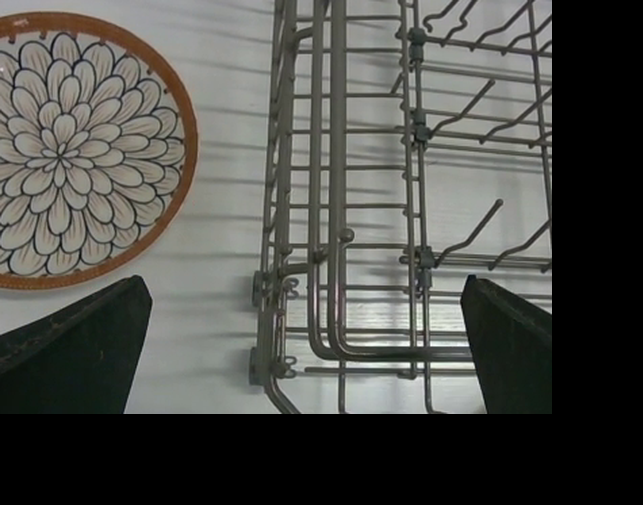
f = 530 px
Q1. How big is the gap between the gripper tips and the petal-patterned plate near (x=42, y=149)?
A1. Approximately 12.6 inches.

